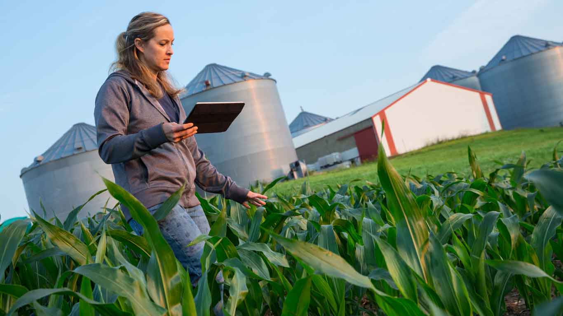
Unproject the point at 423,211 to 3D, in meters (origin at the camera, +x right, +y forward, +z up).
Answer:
(0.59, 2.08, -0.22)

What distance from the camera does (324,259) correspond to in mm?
1130

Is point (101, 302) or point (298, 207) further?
point (298, 207)

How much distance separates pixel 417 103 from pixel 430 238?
26203mm

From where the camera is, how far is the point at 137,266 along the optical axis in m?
1.75

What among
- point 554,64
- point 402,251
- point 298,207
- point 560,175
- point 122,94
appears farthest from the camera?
point 554,64

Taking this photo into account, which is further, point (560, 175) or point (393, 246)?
point (393, 246)

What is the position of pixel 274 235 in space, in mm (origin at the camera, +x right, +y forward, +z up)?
(-15, 1084, -169)

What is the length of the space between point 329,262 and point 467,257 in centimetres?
75

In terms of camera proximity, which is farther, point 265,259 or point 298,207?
point 298,207

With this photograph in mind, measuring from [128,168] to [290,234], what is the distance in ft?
2.75

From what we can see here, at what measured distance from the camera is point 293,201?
3.55m

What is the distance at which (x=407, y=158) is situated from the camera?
19.1 metres

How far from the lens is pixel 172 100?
7.90ft

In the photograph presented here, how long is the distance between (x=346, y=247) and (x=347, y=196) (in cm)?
94

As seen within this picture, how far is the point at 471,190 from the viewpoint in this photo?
8.42ft

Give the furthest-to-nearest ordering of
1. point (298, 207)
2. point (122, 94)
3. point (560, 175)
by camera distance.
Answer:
point (298, 207)
point (122, 94)
point (560, 175)

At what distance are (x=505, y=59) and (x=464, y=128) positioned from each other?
23.1 feet

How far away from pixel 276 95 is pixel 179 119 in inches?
729

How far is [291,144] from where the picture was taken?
2039 cm

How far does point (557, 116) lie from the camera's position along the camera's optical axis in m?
29.0

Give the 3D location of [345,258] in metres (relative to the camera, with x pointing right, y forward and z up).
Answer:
(0.28, 2.23, -0.45)

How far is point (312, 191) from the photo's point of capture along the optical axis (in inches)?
211
